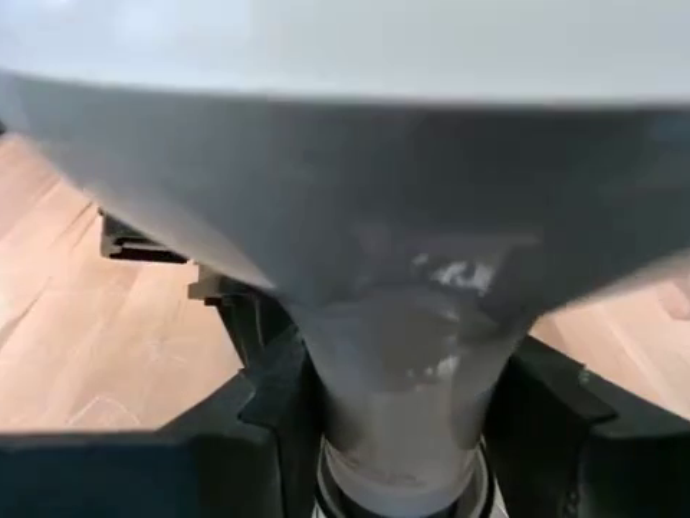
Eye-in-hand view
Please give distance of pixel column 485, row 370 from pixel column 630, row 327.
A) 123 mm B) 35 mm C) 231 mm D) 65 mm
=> C) 231 mm
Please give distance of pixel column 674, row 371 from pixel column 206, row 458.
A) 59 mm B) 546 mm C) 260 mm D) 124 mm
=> C) 260 mm
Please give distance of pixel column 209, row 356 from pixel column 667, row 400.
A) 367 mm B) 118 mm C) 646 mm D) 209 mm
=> D) 209 mm
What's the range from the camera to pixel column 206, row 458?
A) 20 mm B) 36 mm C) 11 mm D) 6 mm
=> B) 36 mm
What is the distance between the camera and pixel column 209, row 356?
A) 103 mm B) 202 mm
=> B) 202 mm
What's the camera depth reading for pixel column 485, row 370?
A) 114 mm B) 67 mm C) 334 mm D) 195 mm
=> B) 67 mm
